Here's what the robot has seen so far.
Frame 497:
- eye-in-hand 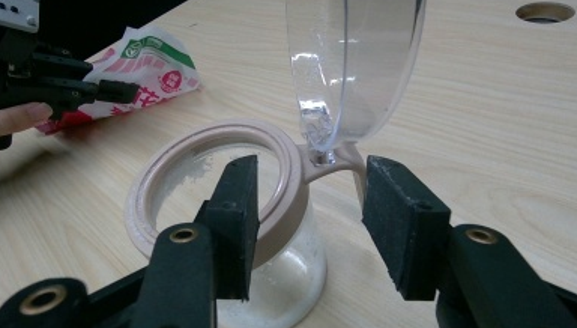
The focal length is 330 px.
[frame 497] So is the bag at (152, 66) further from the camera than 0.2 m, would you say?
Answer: yep
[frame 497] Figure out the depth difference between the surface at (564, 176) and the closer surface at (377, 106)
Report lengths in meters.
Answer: 0.125
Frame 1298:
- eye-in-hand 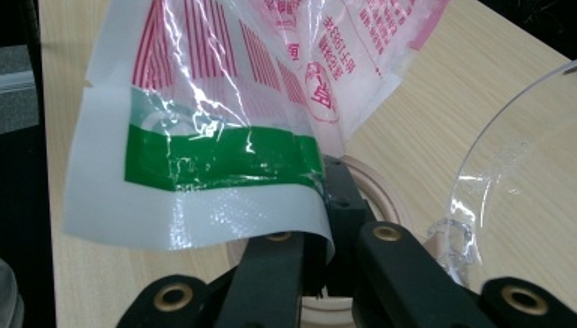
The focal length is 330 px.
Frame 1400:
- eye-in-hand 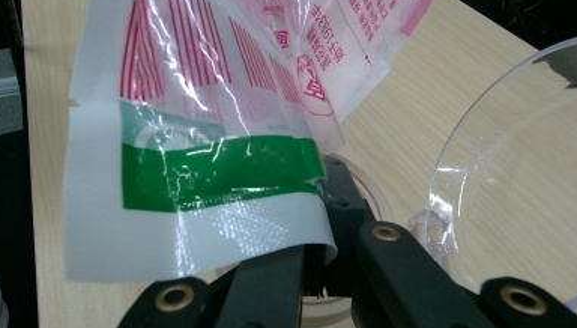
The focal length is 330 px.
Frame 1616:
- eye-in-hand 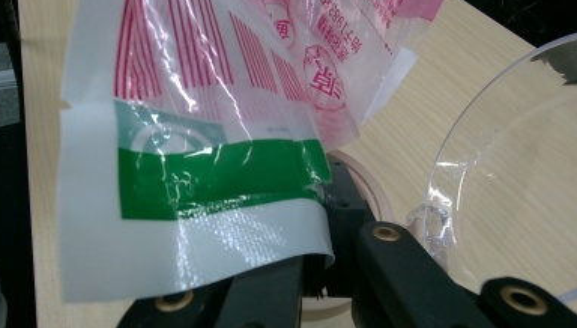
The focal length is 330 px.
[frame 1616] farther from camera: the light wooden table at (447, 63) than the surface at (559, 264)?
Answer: yep
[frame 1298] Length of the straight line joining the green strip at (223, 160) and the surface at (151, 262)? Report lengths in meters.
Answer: 0.159
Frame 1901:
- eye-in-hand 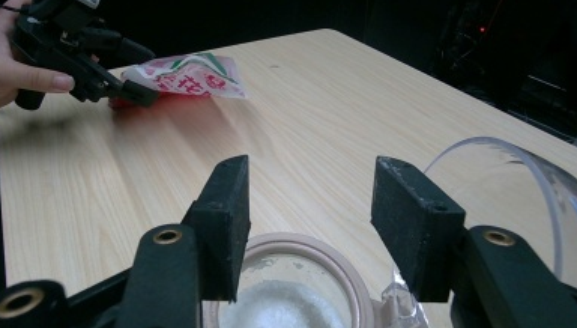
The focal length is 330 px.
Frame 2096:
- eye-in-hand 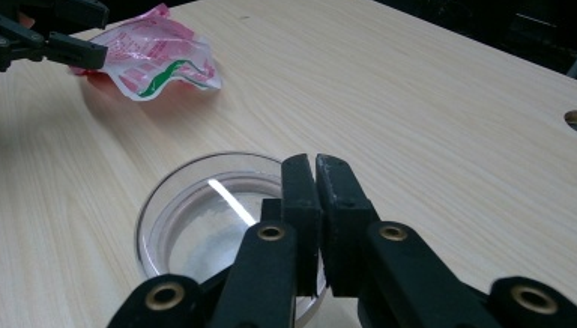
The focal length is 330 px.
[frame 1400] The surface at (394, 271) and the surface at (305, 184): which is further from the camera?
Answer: surface at (305, 184)
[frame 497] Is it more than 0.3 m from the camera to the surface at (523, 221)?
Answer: nope
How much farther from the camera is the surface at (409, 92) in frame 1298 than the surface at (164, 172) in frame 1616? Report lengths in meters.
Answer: 0.276
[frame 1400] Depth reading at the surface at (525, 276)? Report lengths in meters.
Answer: 0.227
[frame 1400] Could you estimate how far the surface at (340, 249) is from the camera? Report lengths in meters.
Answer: 0.084
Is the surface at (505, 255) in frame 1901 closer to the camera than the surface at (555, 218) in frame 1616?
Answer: yep
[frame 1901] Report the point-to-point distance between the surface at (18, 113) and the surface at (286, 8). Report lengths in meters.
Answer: 1.122
